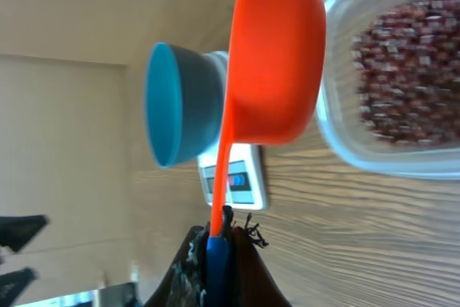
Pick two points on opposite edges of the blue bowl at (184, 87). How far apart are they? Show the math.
True size ≈ 13.5 cm
Opposite edges: (184, 49), (184, 161)
Size in pixels = 161 - 49 = 112 px
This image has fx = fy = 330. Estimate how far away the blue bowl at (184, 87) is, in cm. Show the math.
Depth = focal length × true size / size in pixels = 330 × 13.5 / 112 = 39.8 cm
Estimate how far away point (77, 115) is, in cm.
108.9
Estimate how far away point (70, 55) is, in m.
1.029
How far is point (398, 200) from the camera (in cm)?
24.5
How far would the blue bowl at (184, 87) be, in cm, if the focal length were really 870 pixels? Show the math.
Depth = focal length × true size / size in pixels = 870 × 13.5 / 112 = 104.9 cm
